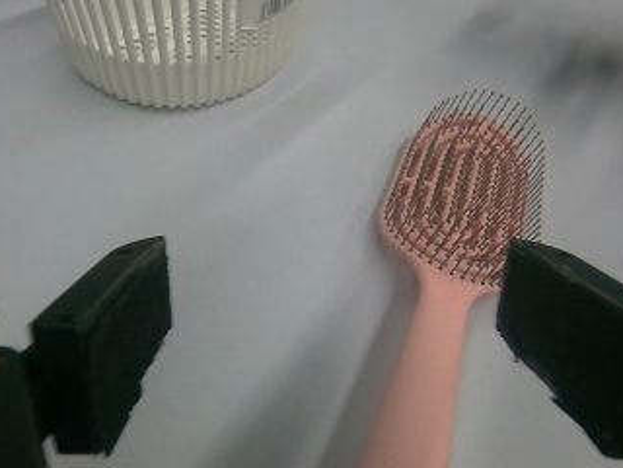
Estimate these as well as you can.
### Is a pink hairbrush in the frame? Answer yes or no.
Yes.

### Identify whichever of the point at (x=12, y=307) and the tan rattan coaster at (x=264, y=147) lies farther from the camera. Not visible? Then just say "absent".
absent

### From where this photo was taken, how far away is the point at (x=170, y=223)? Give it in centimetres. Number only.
19.8

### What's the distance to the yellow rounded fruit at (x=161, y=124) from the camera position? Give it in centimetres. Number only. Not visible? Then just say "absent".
absent

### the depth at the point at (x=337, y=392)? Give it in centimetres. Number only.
16.6

